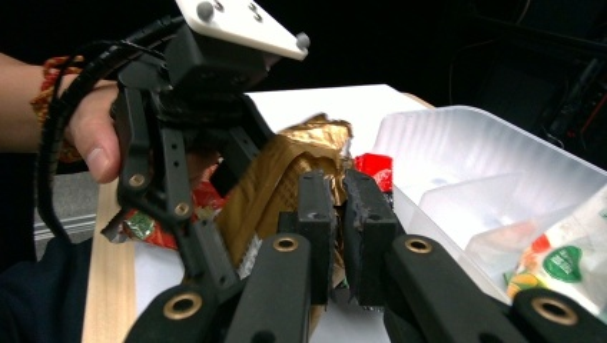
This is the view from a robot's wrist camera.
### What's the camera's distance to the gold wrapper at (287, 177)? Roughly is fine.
around 5 in

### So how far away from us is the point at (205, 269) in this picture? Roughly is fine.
around 5 in

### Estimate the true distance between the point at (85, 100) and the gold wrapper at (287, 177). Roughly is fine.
around 5 in

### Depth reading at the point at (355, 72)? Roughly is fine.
around 48 in

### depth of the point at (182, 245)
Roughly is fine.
around 5 in

